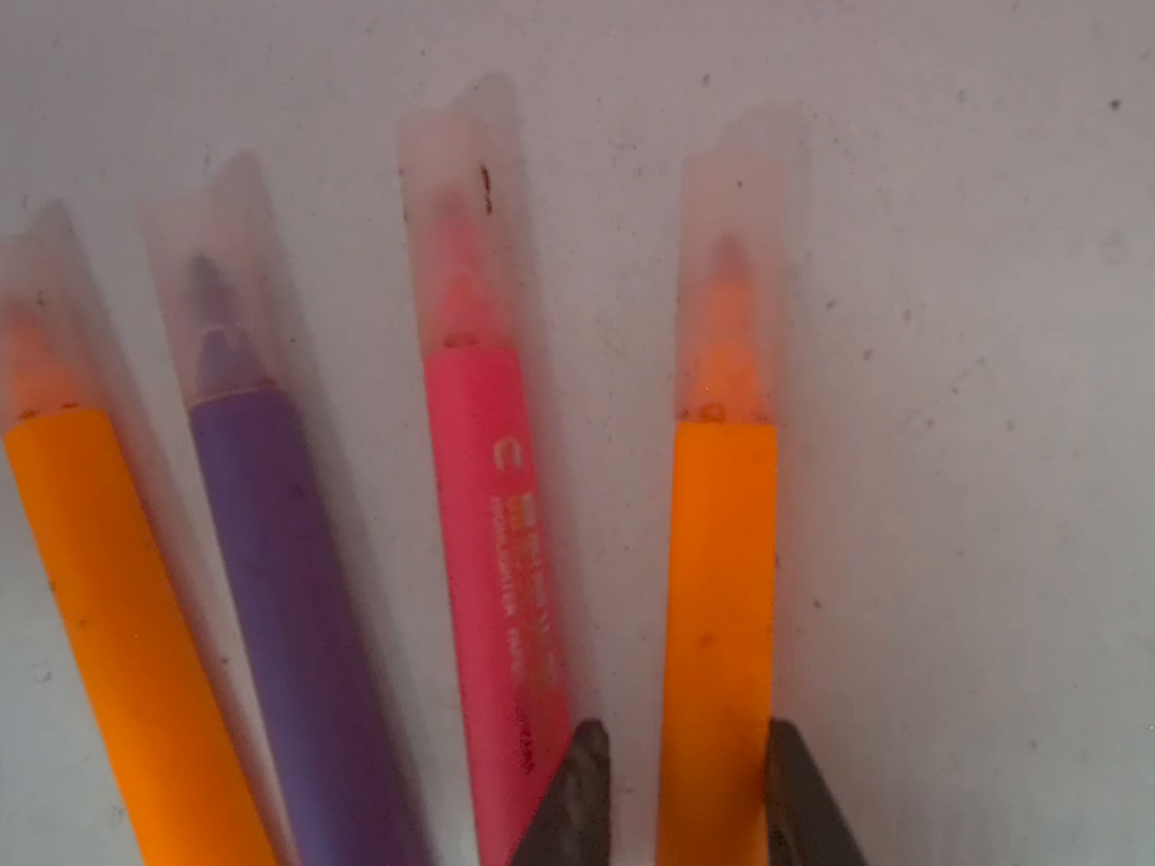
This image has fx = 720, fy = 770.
Operator: To push the orange pen near [727, 292] away from the pink pen near [506, 646], which side of the orange pen near [727, 292] does my hand go on, right or left, from the camera's view?
Robot: left
Operator: If the pale translucent pen cap near [442, 140] rolls and bumps the orange pen near [727, 292], does the orange pen near [727, 292] get pushed right or left as the camera sees it?
Robot: right
Operator: Suppose you tipped the photo onto its side so its top edge faced right. Which of the pale translucent pen cap near [442, 140] or the pink pen near [506, 646] would sit nearer the right edge?
Robot: the pale translucent pen cap
